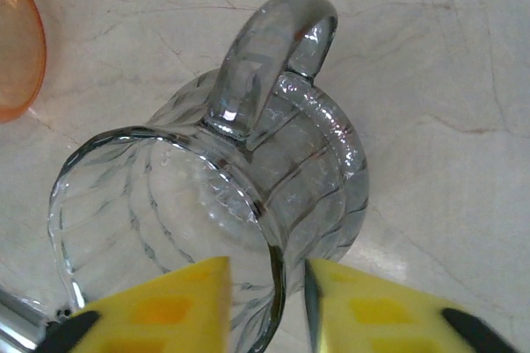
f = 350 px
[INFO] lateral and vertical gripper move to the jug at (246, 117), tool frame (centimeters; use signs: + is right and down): (-1, -4)
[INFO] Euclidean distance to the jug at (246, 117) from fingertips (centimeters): 4
